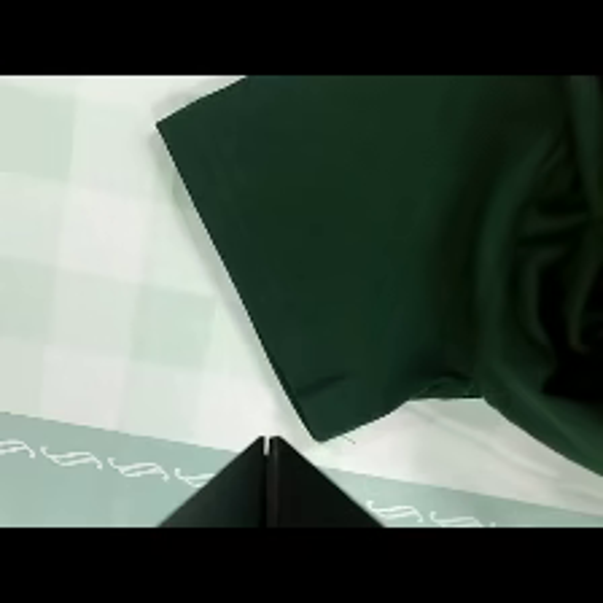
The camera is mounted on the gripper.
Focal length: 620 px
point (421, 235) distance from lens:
32.2 cm.
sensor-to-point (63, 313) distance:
32.7 cm.
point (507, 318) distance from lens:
32.6 cm.
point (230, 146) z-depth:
30.9 cm.
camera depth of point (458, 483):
35.5 cm.
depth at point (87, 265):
32.2 cm.
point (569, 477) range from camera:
35.6 cm.
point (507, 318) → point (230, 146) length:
17.0 cm.
